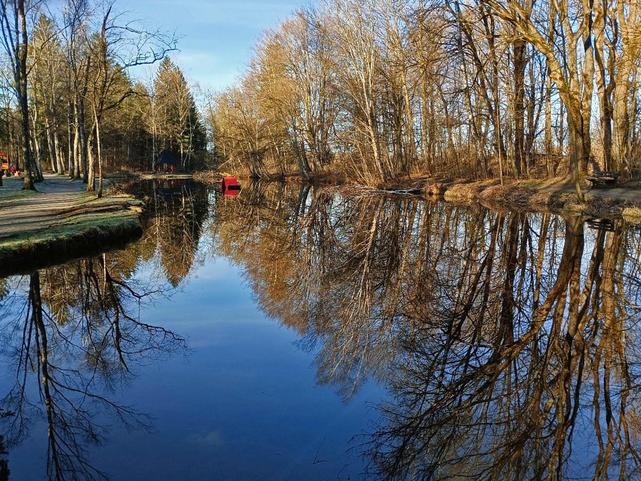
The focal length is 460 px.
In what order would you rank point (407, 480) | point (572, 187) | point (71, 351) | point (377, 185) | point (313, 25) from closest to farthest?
point (407, 480), point (71, 351), point (572, 187), point (377, 185), point (313, 25)

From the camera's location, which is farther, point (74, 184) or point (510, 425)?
point (74, 184)

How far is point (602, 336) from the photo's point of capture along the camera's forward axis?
5816mm

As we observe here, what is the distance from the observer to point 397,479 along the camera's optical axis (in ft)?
11.5

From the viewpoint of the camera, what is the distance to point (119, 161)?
54.2 metres

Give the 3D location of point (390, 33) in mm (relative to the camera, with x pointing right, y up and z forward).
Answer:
(3909, 11627, 25828)

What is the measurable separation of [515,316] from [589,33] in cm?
1675

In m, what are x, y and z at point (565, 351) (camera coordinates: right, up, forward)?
(2.85, -1.30, 5.38)

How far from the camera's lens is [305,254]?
11.4m

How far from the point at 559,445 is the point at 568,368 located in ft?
4.68

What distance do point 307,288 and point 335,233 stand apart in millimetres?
5886

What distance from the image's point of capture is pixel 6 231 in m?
10.3

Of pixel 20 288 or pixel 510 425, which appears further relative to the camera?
pixel 20 288

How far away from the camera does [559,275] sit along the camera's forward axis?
28.1 feet

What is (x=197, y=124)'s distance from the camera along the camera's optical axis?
60375mm

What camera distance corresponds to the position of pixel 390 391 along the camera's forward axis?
4828mm

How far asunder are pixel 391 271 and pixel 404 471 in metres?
5.88

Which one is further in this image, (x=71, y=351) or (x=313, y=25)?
(x=313, y=25)

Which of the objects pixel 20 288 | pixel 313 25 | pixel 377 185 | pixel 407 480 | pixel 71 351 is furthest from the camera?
pixel 313 25

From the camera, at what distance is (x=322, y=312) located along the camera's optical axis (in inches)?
285

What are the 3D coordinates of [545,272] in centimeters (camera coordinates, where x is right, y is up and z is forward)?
(427, -62, 876)

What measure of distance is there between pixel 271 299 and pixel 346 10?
67.6 ft

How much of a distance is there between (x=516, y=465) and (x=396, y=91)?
2531cm
